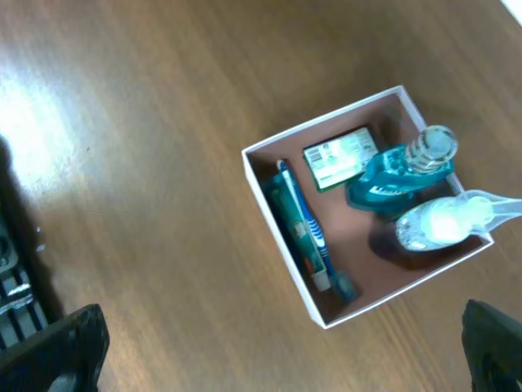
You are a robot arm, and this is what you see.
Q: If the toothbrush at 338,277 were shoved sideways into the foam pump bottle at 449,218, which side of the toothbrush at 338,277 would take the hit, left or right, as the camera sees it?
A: Right
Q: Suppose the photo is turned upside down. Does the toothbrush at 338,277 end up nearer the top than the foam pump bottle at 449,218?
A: Yes
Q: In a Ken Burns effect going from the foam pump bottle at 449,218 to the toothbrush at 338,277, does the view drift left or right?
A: Left
